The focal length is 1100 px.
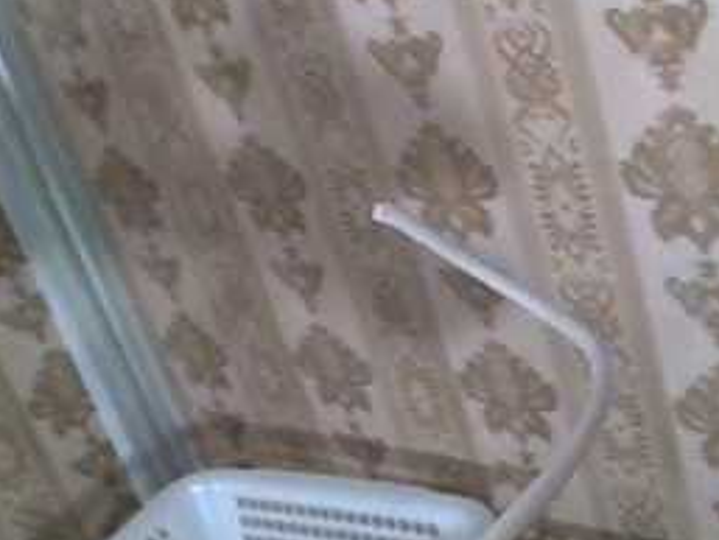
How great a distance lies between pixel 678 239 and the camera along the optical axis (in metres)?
0.512

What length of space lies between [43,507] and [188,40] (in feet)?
1.292

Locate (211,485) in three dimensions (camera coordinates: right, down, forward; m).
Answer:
(-0.101, 0.147, 0.755)

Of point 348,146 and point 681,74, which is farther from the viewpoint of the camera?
point 348,146

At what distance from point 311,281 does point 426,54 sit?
0.654 feet

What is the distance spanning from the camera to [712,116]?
47.1 cm

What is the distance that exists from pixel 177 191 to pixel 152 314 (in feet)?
0.449

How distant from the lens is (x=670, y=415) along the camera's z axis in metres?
0.569

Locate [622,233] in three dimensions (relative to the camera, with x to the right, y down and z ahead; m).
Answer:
(0.129, -0.018, 0.531)

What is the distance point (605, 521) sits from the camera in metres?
0.639

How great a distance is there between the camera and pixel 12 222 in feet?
2.662

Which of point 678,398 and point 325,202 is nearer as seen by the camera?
point 678,398

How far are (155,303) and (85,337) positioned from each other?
0.064m

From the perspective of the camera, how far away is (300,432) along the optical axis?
31.37 inches

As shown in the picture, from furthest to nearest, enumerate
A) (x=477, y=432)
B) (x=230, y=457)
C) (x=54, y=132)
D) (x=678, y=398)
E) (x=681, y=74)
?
(x=230, y=457)
(x=54, y=132)
(x=477, y=432)
(x=678, y=398)
(x=681, y=74)

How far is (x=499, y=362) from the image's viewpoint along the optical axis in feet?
2.072

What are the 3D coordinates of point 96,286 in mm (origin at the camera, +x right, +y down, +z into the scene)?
(-199, 13, 840)

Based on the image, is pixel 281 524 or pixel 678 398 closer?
pixel 678 398

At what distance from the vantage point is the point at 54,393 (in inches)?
33.36

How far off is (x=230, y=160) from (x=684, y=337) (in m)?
0.305

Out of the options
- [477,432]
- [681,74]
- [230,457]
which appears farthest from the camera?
[230,457]

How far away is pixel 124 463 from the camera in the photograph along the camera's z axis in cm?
89.4
